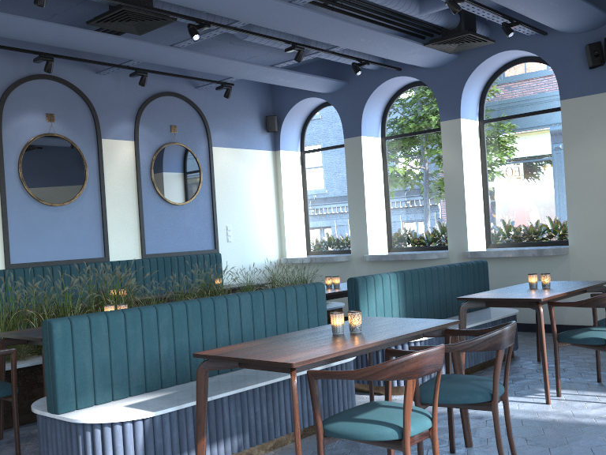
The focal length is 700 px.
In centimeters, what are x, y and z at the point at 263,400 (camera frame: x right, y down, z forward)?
(-23, 104, 420)

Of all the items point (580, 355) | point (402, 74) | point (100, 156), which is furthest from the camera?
point (402, 74)

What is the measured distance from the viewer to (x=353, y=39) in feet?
24.8

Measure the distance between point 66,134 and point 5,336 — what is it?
13.5ft

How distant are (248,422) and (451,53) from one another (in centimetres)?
592

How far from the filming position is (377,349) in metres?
3.75

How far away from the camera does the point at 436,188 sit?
9.69 meters

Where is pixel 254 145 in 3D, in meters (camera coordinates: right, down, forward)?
(-0.74, -1.25, 10.76)

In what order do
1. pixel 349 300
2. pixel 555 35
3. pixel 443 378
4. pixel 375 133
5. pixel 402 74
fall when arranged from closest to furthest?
pixel 443 378, pixel 349 300, pixel 555 35, pixel 402 74, pixel 375 133

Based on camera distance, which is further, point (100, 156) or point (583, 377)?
point (100, 156)

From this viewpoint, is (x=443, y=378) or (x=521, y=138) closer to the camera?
(x=443, y=378)

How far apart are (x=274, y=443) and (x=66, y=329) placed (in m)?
1.45

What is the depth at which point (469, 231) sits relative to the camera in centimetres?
888

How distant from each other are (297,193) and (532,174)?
153 inches

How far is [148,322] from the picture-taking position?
162 inches

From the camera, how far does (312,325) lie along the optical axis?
517 cm

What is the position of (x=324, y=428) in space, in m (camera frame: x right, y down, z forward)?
(0.10, 0.90, 3.10)

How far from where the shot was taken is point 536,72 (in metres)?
8.67

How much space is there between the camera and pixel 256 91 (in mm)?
10854

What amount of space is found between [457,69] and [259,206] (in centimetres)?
365

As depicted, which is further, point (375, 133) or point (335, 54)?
point (375, 133)

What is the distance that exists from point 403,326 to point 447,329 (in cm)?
27

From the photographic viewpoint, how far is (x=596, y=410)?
15.4 ft
